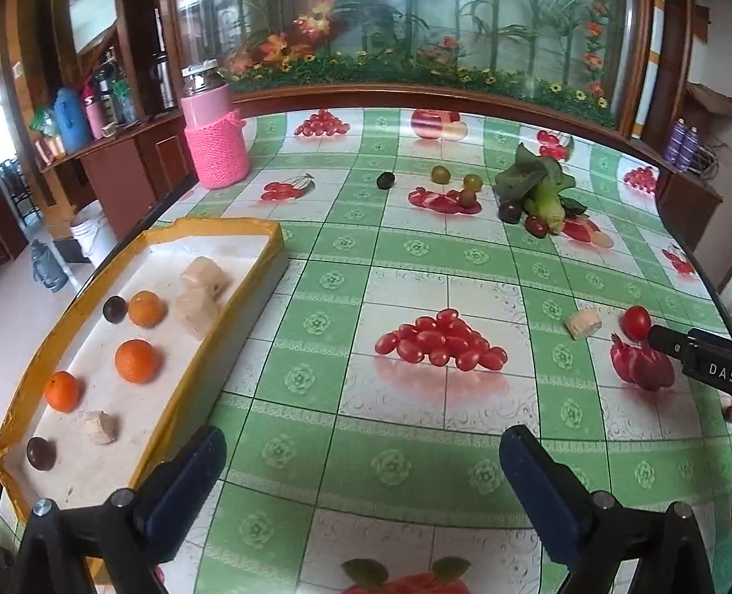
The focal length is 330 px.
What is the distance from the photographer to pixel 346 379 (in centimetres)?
21.2

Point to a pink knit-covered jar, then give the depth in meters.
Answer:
[216,133], 0.357 meters

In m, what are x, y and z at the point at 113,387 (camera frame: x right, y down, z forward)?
(-0.203, 0.067, 0.202)

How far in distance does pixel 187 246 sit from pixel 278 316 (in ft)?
0.471

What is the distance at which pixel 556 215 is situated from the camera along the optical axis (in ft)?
1.059

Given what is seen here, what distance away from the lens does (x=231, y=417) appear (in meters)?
0.192

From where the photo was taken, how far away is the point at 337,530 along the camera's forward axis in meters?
0.144

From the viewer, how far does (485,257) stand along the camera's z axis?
299mm

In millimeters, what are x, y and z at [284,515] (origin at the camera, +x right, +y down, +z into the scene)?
(-45, 118, 149)

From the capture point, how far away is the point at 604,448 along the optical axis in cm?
16.7

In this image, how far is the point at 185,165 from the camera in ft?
3.989

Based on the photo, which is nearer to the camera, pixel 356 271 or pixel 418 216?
pixel 356 271

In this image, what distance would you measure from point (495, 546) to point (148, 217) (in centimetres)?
49.7

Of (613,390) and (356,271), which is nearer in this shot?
(613,390)

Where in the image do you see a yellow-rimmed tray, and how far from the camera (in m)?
(169,359), 0.221 m

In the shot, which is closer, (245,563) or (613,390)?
(245,563)

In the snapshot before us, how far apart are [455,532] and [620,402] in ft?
0.538

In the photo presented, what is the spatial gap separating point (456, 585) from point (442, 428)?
9.7 centimetres

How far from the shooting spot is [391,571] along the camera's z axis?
0.127m

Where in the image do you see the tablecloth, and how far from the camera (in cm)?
(421, 262), 29.2 cm
